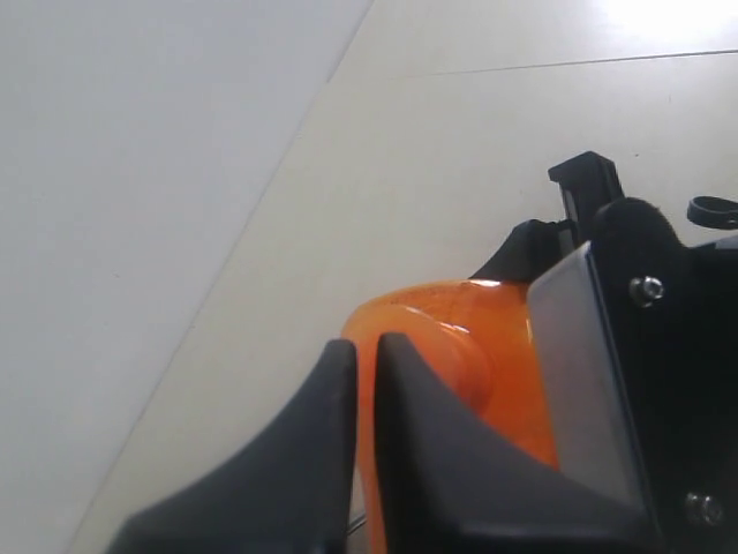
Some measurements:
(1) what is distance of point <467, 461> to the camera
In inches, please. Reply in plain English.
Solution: Measured from the camera, point <467, 461> is 2.9 in away.
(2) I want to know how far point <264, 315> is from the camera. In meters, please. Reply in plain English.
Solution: In camera coordinates, point <264, 315> has a depth of 0.486 m.
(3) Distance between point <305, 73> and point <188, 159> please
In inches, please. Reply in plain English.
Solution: The distance separating point <305, 73> and point <188, 159> is roughly 8.5 in.
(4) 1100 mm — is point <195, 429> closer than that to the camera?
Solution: Yes
